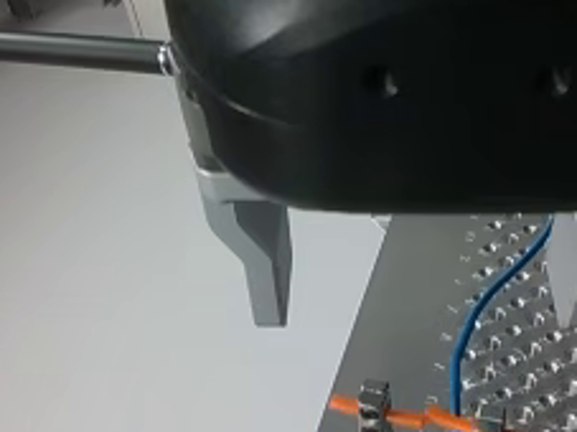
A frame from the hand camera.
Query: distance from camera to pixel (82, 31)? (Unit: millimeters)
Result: The camera is 2218 millimeters from pixel (82, 31).
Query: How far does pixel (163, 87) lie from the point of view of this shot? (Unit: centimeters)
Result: About 201.0 centimeters from the camera.
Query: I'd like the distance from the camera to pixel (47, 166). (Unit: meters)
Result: 1.830 meters, roughly.
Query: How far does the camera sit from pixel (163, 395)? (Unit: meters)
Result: Depth: 1.289 meters.
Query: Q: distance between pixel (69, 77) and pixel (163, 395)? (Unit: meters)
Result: It comes to 1.104 meters.
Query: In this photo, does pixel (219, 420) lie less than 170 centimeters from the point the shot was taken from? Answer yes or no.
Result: yes
